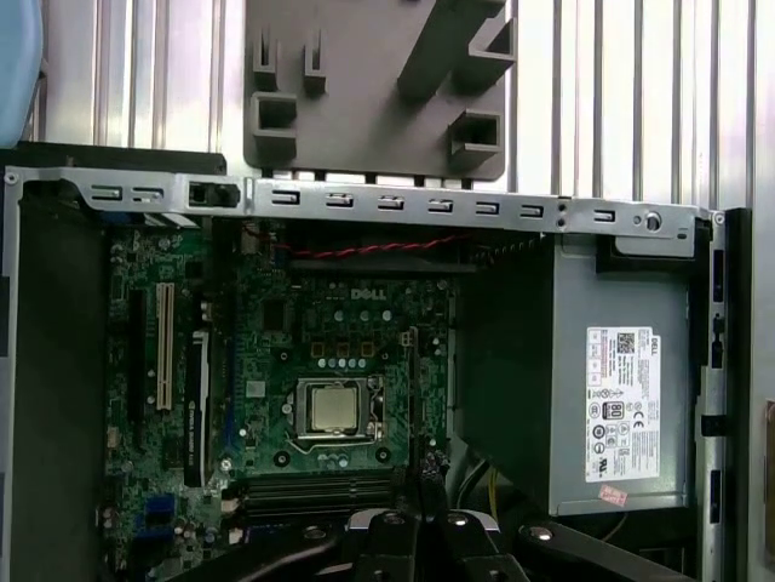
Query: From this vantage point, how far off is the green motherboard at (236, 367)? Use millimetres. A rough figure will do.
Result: Roughly 345 mm.
